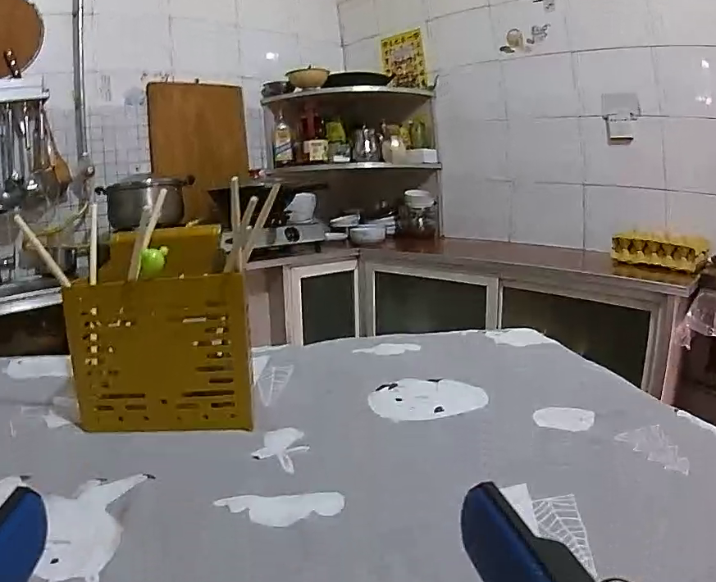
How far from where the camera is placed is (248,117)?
2.05 meters

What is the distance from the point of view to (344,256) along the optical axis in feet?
5.64

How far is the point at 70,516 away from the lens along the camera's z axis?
251mm

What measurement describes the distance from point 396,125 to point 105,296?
1.89 m

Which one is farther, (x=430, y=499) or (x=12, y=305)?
(x=12, y=305)

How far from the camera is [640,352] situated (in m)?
1.14

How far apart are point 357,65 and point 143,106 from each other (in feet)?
3.69

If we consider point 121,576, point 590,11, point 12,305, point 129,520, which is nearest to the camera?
point 121,576

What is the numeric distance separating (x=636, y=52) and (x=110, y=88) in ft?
6.23

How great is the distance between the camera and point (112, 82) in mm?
1606

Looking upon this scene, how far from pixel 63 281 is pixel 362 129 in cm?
183.7

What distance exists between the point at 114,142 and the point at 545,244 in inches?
64.76

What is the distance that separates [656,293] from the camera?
106.0 centimetres

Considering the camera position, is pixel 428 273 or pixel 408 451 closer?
pixel 408 451

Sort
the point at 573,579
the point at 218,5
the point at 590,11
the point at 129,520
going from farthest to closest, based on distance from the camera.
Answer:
the point at 218,5 > the point at 590,11 > the point at 129,520 > the point at 573,579

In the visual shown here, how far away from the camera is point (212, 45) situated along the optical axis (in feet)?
6.21

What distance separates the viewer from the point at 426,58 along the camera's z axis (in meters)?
2.08

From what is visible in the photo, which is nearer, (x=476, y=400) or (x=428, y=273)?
(x=476, y=400)

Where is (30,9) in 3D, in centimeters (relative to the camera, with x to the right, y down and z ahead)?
(-108.4, -106.0, 132.1)

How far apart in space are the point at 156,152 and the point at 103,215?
0.31m

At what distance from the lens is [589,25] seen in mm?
1538

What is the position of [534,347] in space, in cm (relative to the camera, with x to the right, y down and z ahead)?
(22.0, 6.5, 59.7)

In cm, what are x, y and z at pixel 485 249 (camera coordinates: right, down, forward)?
(43.7, -14.3, 168.0)
